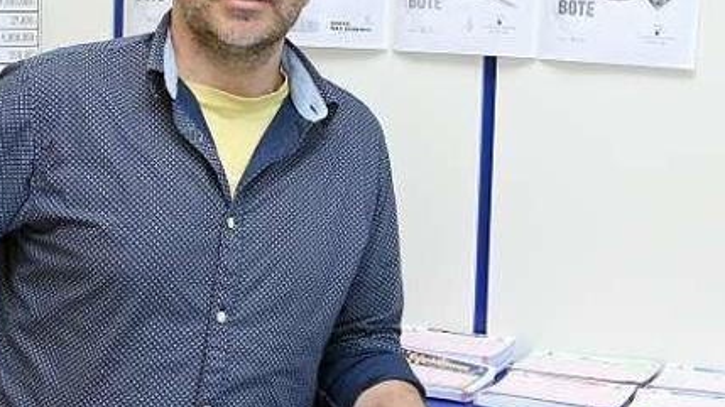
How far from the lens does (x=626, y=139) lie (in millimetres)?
2153

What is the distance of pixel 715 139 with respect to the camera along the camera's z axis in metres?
2.09

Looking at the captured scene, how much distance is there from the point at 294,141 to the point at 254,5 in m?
0.18

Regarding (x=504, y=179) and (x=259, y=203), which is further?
(x=504, y=179)

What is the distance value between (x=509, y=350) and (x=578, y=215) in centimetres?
23

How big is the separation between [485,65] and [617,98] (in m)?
0.21

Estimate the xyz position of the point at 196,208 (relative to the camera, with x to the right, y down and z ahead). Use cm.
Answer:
(-20, 1, 177)

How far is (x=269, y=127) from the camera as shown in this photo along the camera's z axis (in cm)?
186

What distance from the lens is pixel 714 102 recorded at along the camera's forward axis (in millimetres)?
2086

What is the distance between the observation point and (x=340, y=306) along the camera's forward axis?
1914 mm

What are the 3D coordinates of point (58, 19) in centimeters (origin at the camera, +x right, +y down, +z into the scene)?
(-51, -31, 254)

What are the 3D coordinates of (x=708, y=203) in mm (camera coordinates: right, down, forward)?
(496, 0, 2104)

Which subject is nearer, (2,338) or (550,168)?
(2,338)

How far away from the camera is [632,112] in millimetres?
2143

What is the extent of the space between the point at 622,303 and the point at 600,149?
23cm

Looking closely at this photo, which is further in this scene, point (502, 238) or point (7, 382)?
point (502, 238)

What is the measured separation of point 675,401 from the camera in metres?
1.94

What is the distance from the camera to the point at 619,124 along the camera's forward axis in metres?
2.16

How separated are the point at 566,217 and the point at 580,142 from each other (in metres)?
0.11

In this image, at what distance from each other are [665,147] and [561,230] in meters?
0.20

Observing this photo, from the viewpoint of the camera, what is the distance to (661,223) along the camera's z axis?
214 cm
